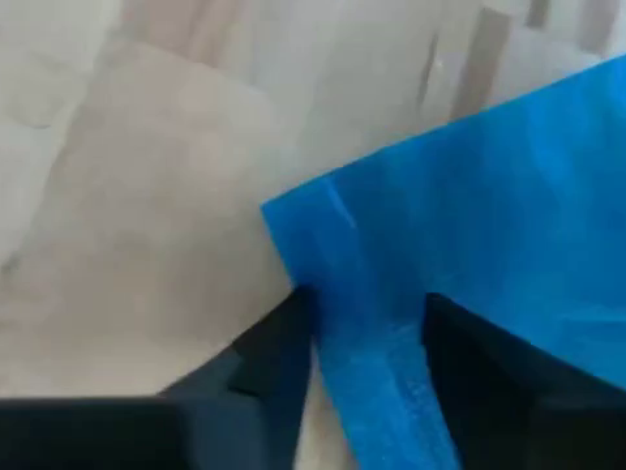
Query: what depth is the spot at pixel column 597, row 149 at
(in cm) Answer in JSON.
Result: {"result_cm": 10.3}
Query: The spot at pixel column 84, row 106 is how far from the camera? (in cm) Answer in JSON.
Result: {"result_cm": 8.4}
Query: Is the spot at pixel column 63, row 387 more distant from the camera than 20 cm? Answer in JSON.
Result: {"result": false}
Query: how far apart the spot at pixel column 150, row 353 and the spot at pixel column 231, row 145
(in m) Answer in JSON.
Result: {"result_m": 0.046}
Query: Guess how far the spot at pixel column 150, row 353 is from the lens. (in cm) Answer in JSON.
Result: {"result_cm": 8.8}
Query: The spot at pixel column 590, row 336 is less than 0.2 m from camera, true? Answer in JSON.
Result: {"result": true}
